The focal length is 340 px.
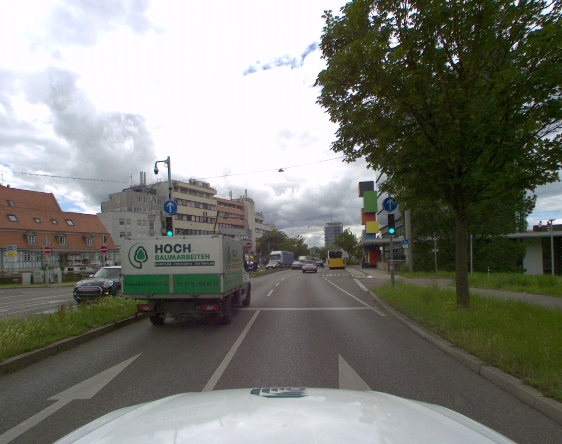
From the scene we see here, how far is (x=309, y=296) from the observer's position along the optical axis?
1382 cm

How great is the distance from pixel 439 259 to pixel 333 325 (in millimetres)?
23262

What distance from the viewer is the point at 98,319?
742 centimetres

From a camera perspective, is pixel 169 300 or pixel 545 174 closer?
pixel 169 300

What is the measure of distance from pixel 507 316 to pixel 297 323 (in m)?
4.40

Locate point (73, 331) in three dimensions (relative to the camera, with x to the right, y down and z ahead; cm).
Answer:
(-413, 215, 646)

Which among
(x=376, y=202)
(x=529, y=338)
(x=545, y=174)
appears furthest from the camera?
(x=376, y=202)

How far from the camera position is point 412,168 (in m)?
7.83

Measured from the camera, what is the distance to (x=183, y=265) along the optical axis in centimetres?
632

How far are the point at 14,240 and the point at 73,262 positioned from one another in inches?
347

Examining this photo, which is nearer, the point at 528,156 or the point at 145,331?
the point at 145,331

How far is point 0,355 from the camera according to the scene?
479 cm

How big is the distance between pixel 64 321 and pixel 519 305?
9714 mm

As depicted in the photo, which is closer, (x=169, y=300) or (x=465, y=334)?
(x=465, y=334)

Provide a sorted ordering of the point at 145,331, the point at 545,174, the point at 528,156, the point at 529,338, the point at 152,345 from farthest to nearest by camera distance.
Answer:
the point at 545,174 → the point at 528,156 → the point at 145,331 → the point at 152,345 → the point at 529,338

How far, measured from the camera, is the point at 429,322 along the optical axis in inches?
272

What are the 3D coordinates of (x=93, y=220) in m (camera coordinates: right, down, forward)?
(-35.46, -0.13, 63.74)

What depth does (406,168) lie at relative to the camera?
846cm

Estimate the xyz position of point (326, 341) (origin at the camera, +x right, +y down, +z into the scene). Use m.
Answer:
(0.85, 2.23, 6.23)

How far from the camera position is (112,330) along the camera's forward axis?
24.0ft

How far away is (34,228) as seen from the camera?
172 feet

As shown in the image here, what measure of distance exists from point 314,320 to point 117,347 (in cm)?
461

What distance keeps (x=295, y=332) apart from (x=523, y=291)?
34.4ft
